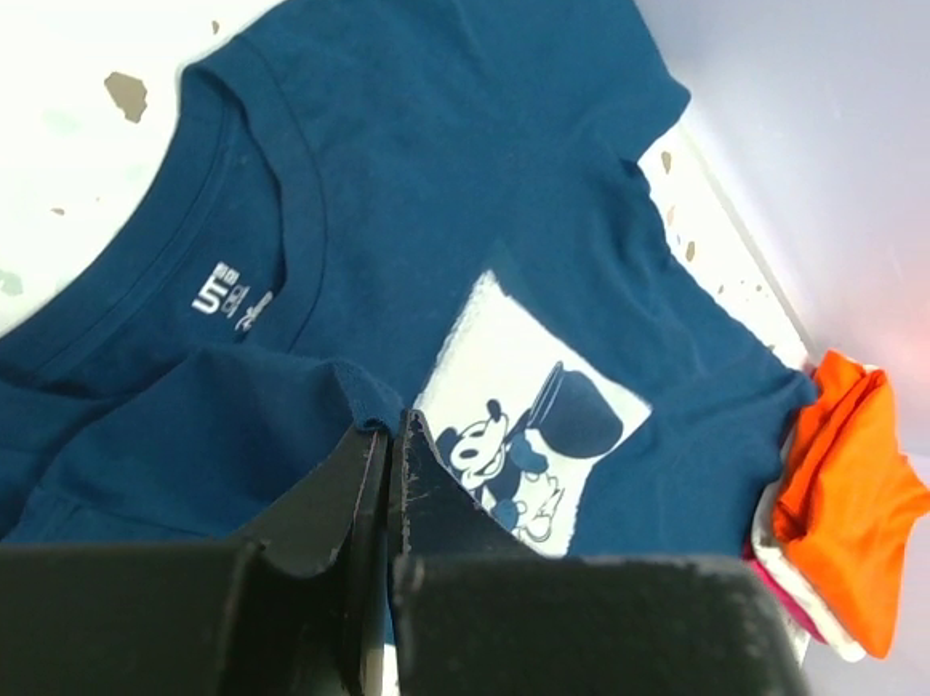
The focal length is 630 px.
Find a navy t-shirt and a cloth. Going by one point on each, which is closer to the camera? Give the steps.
Navy t-shirt: at (394, 215), depth: about 31.9 cm
Cloth: at (850, 504), depth: about 57.3 cm
Depths: 31.9 < 57.3
Closer: navy t-shirt
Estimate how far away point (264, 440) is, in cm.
22.5
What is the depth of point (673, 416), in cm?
49.1
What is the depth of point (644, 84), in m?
0.430
